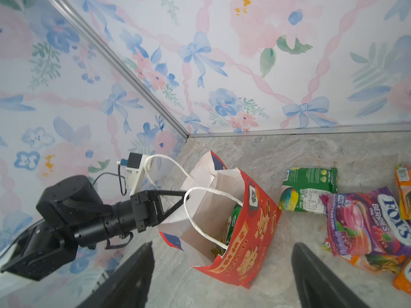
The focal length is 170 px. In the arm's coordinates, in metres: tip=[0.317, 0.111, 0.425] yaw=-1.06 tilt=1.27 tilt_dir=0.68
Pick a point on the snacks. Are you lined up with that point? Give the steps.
Snacks: at (376, 226)
Where the gripper would land, going straight down: (317, 307)
Error right in the picture ~ 0.154 m
Error up in the picture ~ 0.104 m
Picture right, in the arm's axes = (cos(yaw), sin(yaw)) = (cos(-1.06), sin(-1.06)) = (0.489, -0.872)
Picture up, in the arm's axes = (-sin(yaw), cos(yaw)) = (0.872, 0.489)
Move = error right * picture right + error up * picture up = 0.154 * (0.489, -0.872) + 0.104 * (0.872, 0.489) = (0.166, -0.083) m
Target = tip + move = (0.317, 0.111) + (0.166, -0.083) = (0.483, 0.028) m
Distance to move = sqrt(0.166**2 + (-0.083)**2) = 0.186 m
Lined up (within 0.02 m)? 0.186 >= 0.02, so no
